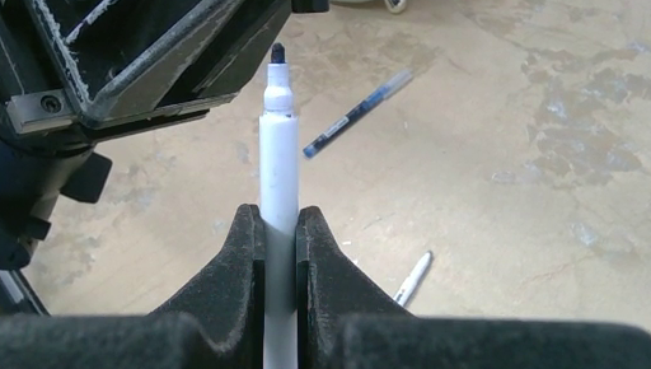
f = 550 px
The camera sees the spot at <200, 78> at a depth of 16.3 centimetres.
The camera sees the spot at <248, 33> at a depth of 15.0 centimetres.
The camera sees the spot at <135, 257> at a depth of 55.8 centimetres.
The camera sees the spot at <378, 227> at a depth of 49.7 centimetres.
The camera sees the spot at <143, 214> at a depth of 59.1 centimetres.
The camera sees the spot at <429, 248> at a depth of 47.1 centimetres.
